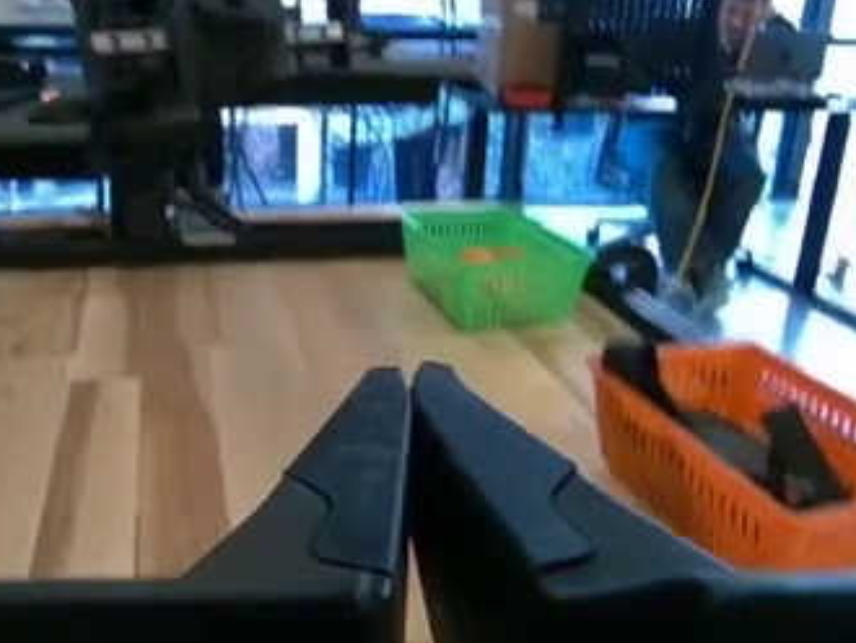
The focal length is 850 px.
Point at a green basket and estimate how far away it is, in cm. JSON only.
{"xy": [517, 291], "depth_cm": 62.6}
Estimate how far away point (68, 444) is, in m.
0.461
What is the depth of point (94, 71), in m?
0.514
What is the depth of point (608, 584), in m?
0.056
